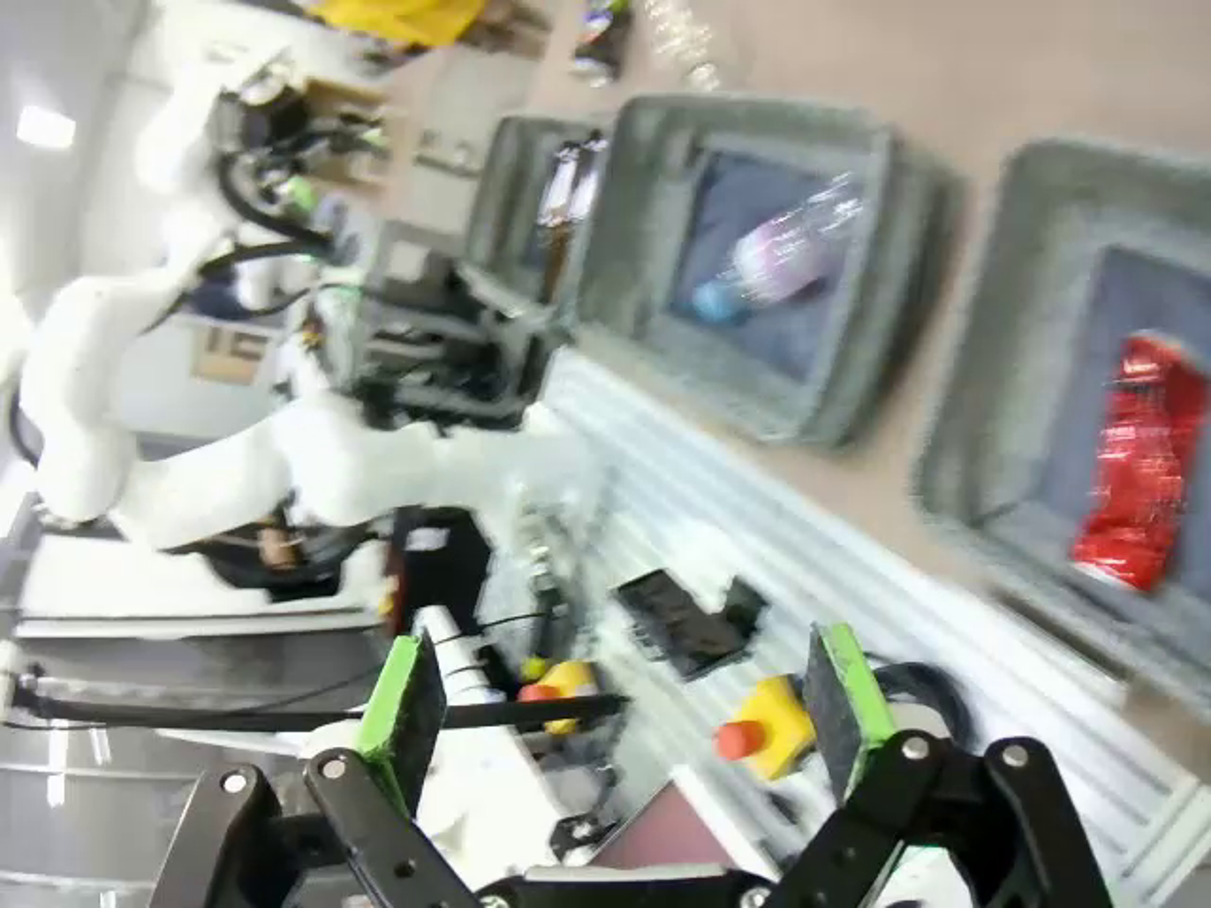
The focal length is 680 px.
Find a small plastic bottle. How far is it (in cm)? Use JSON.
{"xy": [797, 246], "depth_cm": 46.0}
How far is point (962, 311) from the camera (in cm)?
30.6
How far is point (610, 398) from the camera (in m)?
0.949
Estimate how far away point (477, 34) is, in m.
1.992
